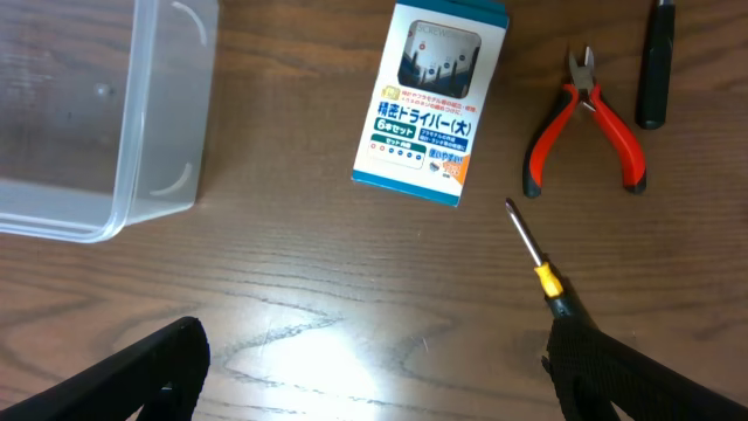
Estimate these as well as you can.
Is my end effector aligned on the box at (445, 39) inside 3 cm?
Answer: No
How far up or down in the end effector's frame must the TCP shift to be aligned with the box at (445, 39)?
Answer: 6.9 cm up
